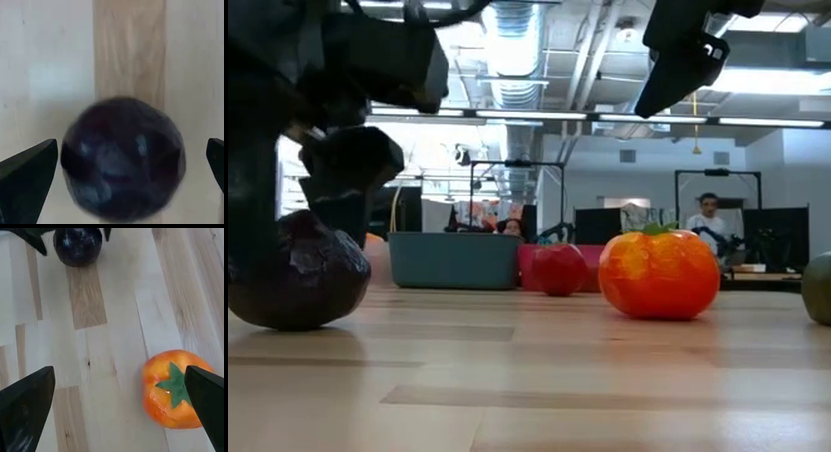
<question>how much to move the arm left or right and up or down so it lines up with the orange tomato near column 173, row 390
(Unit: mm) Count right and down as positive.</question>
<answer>(+56, +52)</answer>
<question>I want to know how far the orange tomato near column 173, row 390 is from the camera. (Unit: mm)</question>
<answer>185</answer>
